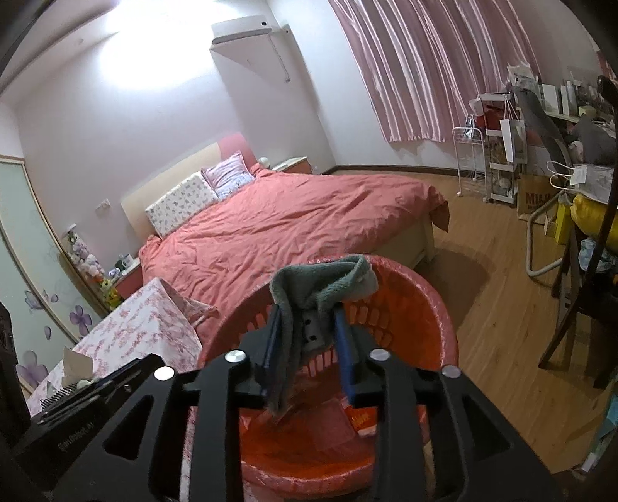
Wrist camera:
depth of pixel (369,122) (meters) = 2.38
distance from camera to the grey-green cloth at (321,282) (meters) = 0.12
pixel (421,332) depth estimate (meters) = 0.23
